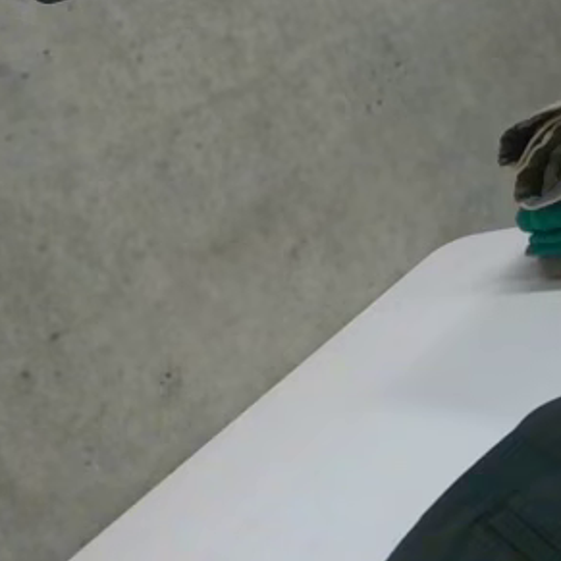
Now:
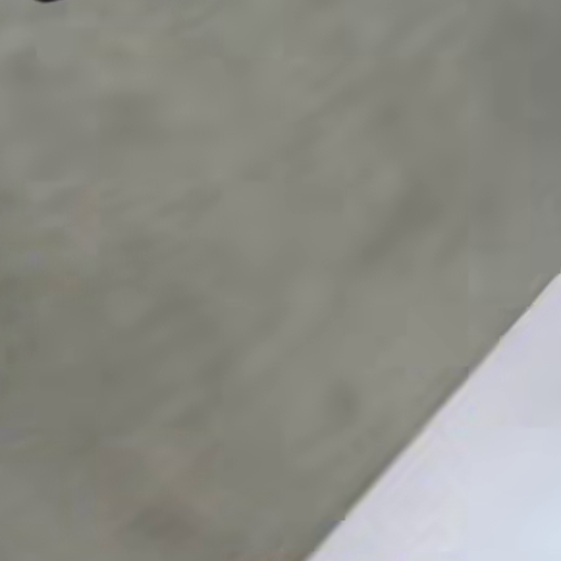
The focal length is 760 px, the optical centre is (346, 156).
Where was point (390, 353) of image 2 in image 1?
[222, 342]
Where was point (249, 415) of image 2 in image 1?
[79, 385]
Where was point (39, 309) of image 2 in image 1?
out of view
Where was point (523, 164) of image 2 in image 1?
[376, 184]
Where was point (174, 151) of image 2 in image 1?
[46, 124]
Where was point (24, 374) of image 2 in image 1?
out of view
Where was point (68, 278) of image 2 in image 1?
out of view
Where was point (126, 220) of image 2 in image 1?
out of view
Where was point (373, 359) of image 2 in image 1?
[205, 346]
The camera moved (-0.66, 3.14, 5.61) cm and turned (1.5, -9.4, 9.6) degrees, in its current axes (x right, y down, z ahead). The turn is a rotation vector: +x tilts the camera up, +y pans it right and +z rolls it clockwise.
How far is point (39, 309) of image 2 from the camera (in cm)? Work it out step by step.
In image 1: out of view, so can't triangulate
Estimated depth ≈ 57.7 cm
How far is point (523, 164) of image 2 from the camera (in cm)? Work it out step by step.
In image 1: (376, 184)
Lens distortion: small
Without the rotation = (376, 184) rotated by (-1.5, 9.4, -9.6) degrees = (508, 189)
Parallax in y = 189 - 164 = 25 px
Pixels from centre = 189 - 156 = 33 px
Depth = (focal length * move down - pixels from centre * move ahead) / parallax = (760 * 3.14 - 33 * 5.61) / 25 = (2386.4 - 185.13) / 25 = 2201.27 / 25 = 88.1 cm
